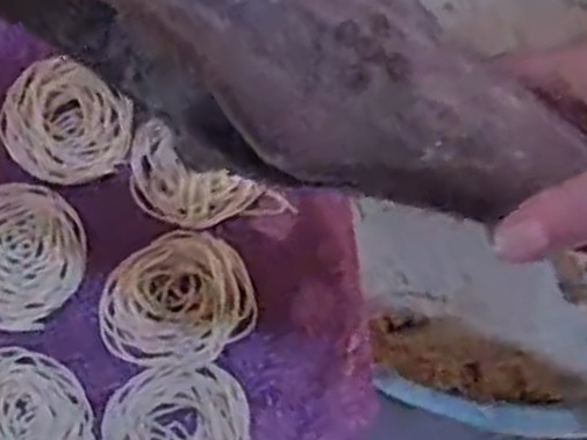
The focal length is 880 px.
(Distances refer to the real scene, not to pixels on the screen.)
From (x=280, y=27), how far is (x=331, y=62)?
1.8cm

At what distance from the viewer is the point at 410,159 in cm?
28.4

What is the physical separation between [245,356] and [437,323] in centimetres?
21.4

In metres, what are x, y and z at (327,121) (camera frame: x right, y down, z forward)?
(0.009, -0.029, 0.272)

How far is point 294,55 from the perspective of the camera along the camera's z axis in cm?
26.5

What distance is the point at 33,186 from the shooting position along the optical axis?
456 mm

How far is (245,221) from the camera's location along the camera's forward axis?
46.4cm

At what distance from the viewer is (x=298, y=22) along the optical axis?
0.872 feet

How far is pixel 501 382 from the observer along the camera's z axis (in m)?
0.595

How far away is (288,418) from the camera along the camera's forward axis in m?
0.429

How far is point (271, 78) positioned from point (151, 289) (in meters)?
0.204

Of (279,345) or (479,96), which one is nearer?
(479,96)

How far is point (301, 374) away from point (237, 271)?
0.061 metres

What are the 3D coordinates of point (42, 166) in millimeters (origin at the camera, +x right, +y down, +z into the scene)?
(-135, -29, 463)

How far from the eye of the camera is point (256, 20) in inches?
10.28

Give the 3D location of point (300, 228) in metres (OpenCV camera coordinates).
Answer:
(0.002, 0.005, 0.467)

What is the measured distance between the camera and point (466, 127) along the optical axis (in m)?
0.286

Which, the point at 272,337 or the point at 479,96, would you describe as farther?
the point at 272,337

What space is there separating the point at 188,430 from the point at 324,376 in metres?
0.072

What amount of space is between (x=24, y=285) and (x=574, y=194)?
26.6 centimetres
